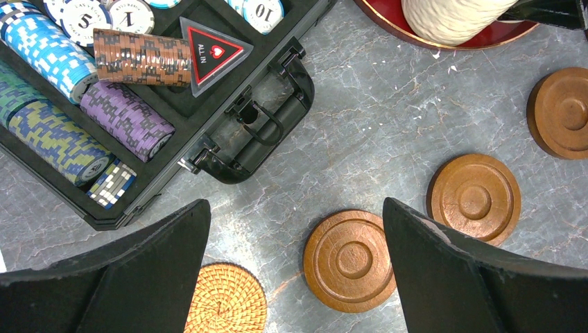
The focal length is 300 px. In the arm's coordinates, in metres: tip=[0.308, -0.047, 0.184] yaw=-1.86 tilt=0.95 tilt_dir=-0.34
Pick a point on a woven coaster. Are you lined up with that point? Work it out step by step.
Woven coaster: at (229, 305)
Going straight down, the gripper lands at: (283, 194)
Offset right in the picture: about -0.056 m
Offset up in the picture: about -0.114 m
Picture right, in the arm's axes = (cos(yaw), sin(yaw)) = (cos(-1.86), sin(-1.86)) = (-0.285, -0.958)
Picture up, in the arm's axes = (-sin(yaw), cos(yaw)) = (0.958, -0.285)
Move = offset right * picture right + offset up * picture up = -0.056 * (-0.285, -0.958) + (-0.114) * (0.958, -0.285) = (-0.093, 0.086) m
Target = tip + move = (0.308, -0.047) + (-0.093, 0.086) = (0.215, 0.039) m
Length of the move = sqrt((-0.093)^2 + 0.086^2) = 0.127 m
Lined up (within 0.02 m)? 0.127 >= 0.02, so no
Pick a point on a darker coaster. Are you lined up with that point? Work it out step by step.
Darker coaster: at (558, 98)
Going straight down, the gripper lands at: (283, 194)
Offset right in the picture: about 0.325 m
Offset up in the picture: about 0.111 m
Picture right, in the arm's axes = (cos(yaw), sin(yaw)) = (cos(-1.86), sin(-1.86)) = (-0.285, -0.958)
Picture up, in the arm's axes = (-sin(yaw), cos(yaw)) = (0.958, -0.285)
Move = offset right * picture right + offset up * picture up = 0.325 * (-0.285, -0.958) + 0.111 * (0.958, -0.285) = (0.014, -0.343) m
Target = tip + move = (0.308, -0.047) + (0.014, -0.343) = (0.322, -0.390) m
Length of the move = sqrt(0.014^2 + (-0.343)^2) = 0.343 m
Lined up (within 0.02 m)? 0.343 >= 0.02, so no
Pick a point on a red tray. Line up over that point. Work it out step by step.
Red tray: at (485, 39)
Going straight down, the gripper lands at: (283, 194)
Offset right in the picture: about 0.233 m
Offset up in the picture: about 0.179 m
Picture right, in the arm's axes = (cos(yaw), sin(yaw)) = (cos(-1.86), sin(-1.86)) = (-0.285, -0.958)
Picture up, in the arm's axes = (-sin(yaw), cos(yaw)) = (0.958, -0.285)
Move = offset right * picture right + offset up * picture up = 0.233 * (-0.285, -0.958) + 0.179 * (0.958, -0.285) = (0.105, -0.274) m
Target = tip + move = (0.308, -0.047) + (0.105, -0.274) = (0.413, -0.321) m
Length of the move = sqrt(0.105^2 + (-0.274)^2) = 0.293 m
Already lined up (within 0.02 m)? 0.293 >= 0.02, so no
